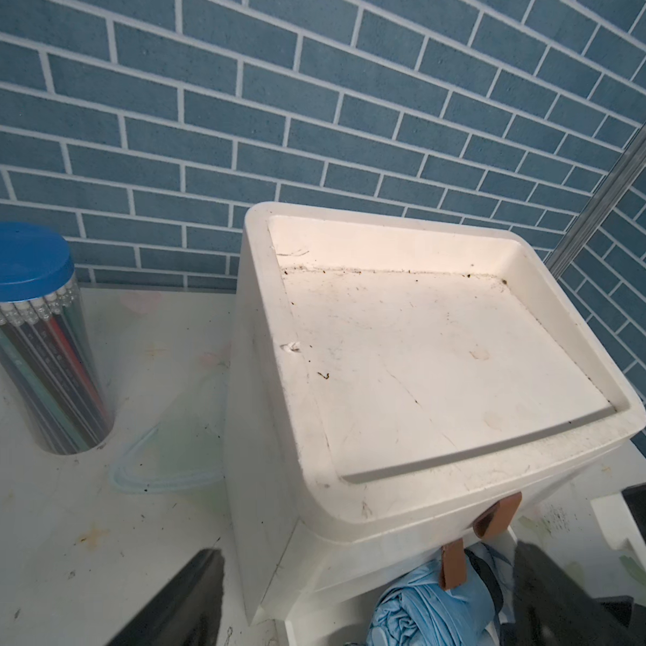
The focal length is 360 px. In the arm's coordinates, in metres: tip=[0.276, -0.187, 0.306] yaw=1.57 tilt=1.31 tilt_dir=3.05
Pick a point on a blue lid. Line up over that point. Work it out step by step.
Blue lid: pixel (2, 261)
Spot straight below the gripper: below the picture
Error right in the picture: about -0.221 m
Error up in the picture: about 0.178 m
Picture right, in the arm's axes = (cos(yaw), sin(yaw)) = (cos(1.57), sin(1.57)) = (0.001, 1.000)
Picture up, in the arm's axes = (-sin(yaw), cos(yaw)) = (-1.000, 0.001)
Move = error right * picture right + error up * picture up = -0.221 * (0.001, 1.000) + 0.178 * (-1.000, 0.001) = (-0.178, -0.221) m
Goal = tip + move = (0.276, -0.187) + (-0.178, -0.221) = (0.098, -0.408) m
Length of the move = sqrt((-0.178)^2 + (-0.221)^2) = 0.284 m
Already lined up (within 0.02 m)? 0.284 >= 0.02, so no
